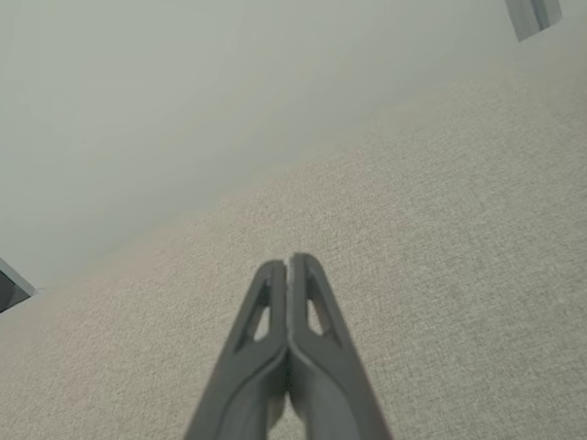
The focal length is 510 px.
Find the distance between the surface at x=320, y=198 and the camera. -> Roughly 0.39m.
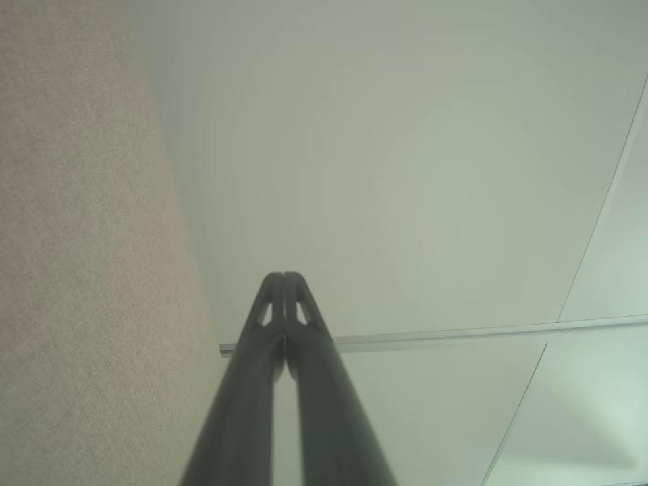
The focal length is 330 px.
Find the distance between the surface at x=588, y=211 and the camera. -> Roughly 0.80m.
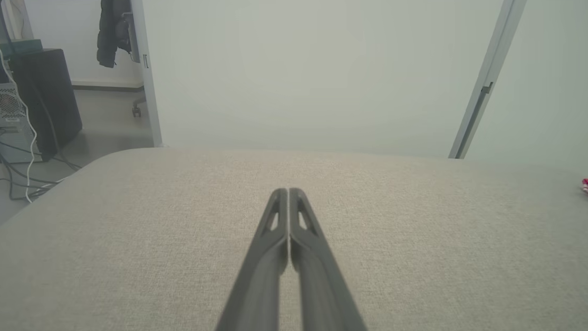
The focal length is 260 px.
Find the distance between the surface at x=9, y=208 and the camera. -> Roughly 0.93m.
